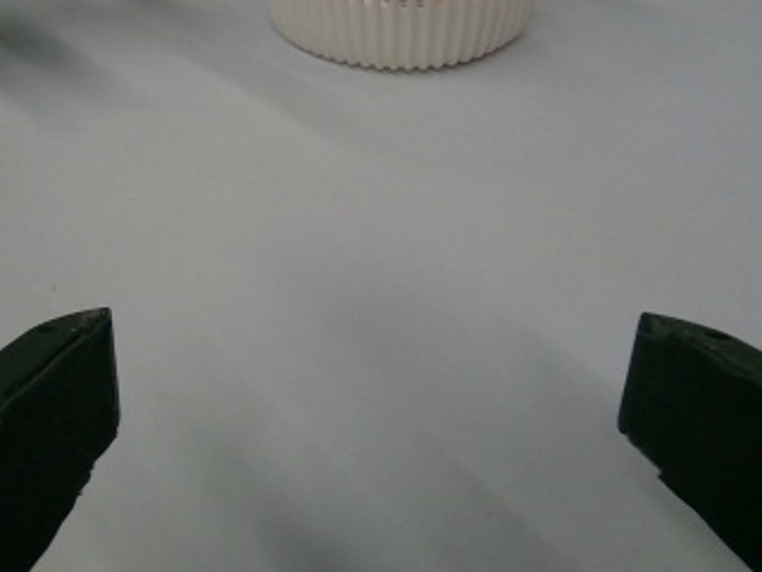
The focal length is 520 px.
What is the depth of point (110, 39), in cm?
31.2
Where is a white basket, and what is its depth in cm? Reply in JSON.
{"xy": [389, 34], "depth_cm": 23.4}
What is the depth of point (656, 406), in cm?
8.0
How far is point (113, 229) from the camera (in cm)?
19.7
